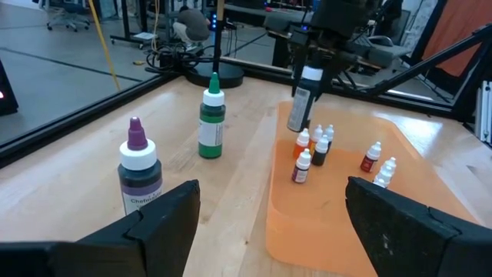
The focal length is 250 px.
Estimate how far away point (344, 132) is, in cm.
41.3
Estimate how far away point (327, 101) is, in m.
0.628
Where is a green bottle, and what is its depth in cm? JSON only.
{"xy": [211, 119], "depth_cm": 33.0}
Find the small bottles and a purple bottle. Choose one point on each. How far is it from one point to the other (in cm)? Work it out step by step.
Small bottles: pixel (320, 155), depth ≈ 36.7 cm
Purple bottle: pixel (140, 173), depth ≈ 20.4 cm
Gap in the image plane ≈ 19.5 cm
Depth gap = 36.7 - 20.4 = 16.3 cm
Straight-line distance = sqrt(gap in the image plane^2 + depth gap^2) = sqrt(19.5^2 + 16.3^2) = 25.4 cm
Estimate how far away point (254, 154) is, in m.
0.386
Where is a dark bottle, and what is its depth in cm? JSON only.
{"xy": [301, 104], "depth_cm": 36.2}
